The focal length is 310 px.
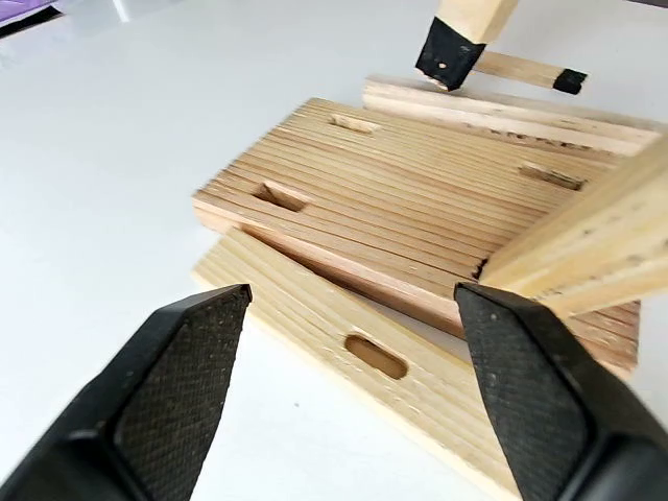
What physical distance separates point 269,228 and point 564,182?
0.190 metres

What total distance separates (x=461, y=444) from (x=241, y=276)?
0.128 m

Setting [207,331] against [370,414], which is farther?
[370,414]

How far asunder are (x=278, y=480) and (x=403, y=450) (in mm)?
52

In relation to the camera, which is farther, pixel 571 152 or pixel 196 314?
pixel 571 152

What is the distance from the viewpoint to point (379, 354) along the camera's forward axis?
144 millimetres

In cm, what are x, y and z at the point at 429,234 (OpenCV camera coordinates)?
(4.8, -2.0, 17.4)

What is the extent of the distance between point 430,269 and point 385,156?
10.3 cm

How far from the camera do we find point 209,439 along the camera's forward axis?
0.244 ft

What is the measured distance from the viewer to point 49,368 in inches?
6.48

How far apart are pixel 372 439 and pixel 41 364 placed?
0.176 metres

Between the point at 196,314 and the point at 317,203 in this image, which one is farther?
the point at 317,203

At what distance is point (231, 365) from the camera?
8.8 centimetres

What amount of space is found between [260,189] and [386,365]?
135 millimetres

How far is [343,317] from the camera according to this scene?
153 mm

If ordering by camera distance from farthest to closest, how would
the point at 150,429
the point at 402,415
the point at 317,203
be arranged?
the point at 317,203 → the point at 402,415 → the point at 150,429

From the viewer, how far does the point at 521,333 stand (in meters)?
0.065

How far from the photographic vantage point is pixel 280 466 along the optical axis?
0.131 m

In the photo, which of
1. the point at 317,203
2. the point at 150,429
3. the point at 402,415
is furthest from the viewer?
the point at 317,203

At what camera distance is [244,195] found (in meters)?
0.197

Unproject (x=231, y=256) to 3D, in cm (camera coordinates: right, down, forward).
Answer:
(-6.3, -0.8, 17.9)

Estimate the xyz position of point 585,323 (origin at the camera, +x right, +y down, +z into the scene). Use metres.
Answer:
(0.103, 0.023, 0.136)

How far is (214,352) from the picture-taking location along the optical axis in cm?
7.8
